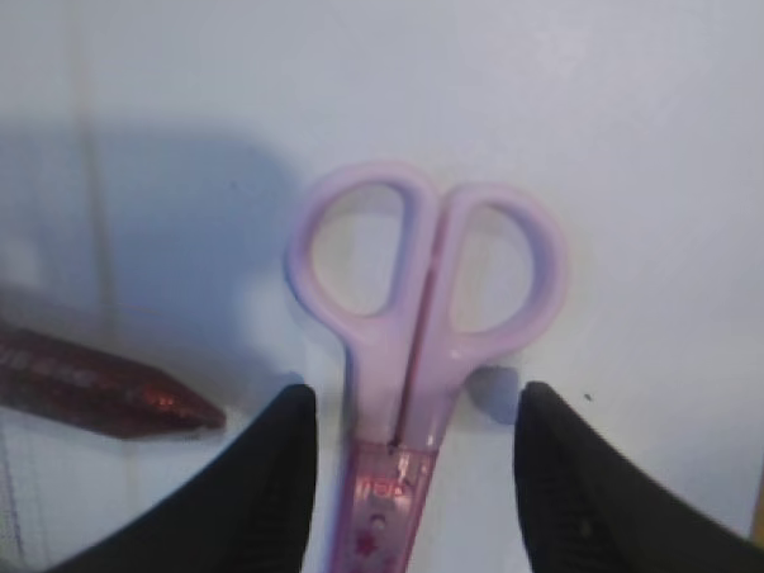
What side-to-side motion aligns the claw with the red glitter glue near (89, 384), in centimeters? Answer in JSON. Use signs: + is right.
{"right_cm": -5.8}

